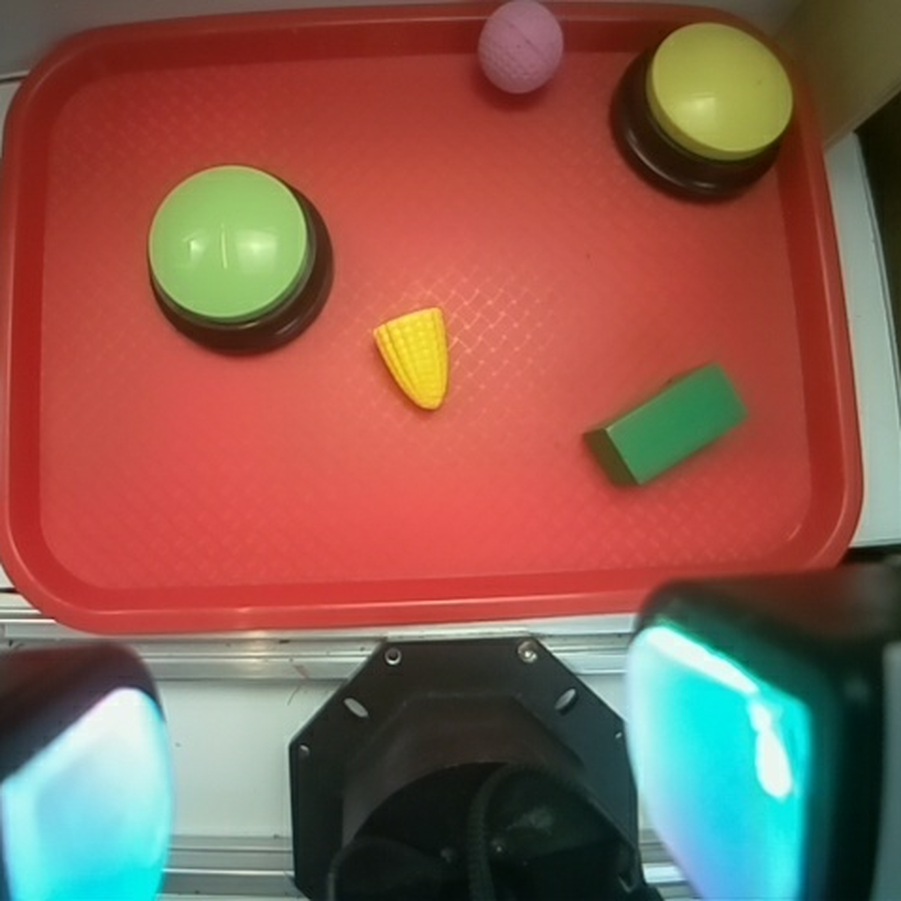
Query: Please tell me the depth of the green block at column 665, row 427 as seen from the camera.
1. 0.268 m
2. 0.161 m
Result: 1
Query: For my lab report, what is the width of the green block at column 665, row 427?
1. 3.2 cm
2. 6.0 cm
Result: 1
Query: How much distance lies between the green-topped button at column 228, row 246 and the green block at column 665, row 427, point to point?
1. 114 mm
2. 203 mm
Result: 2
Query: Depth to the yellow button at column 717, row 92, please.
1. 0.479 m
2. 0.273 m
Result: 2
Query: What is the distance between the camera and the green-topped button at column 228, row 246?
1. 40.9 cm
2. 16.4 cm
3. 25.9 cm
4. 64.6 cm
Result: 3
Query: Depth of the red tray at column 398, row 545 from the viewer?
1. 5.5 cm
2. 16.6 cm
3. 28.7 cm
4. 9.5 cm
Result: 3
